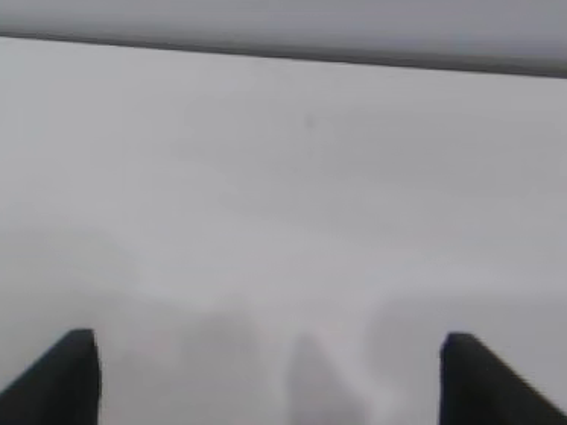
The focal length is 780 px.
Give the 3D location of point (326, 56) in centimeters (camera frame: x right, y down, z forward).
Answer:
(2.2, -7.9, 39.3)

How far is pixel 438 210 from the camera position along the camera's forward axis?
30.9 cm

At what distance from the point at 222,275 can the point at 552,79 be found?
0.163 metres

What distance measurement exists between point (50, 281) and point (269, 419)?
0.398 feet

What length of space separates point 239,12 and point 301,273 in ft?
0.492

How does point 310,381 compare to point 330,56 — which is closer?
point 310,381

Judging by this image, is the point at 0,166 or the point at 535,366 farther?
the point at 0,166

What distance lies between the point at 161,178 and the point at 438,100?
0.127m

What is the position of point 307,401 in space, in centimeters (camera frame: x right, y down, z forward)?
(0.9, 7.0, 29.4)

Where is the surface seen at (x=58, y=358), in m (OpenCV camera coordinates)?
(-0.031, 0.020, 0.109)

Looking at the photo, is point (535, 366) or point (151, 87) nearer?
point (535, 366)

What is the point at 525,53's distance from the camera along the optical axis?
36.0cm

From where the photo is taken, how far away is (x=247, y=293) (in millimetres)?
316

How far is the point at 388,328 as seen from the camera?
29.6 centimetres

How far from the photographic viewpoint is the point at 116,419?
0.312 m

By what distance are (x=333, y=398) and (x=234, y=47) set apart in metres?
0.205

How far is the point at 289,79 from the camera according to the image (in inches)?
14.27

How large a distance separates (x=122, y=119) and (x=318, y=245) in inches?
4.88

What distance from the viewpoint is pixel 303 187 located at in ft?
1.075

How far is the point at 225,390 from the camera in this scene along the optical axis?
30.3 cm

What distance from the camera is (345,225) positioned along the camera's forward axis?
31.6 centimetres
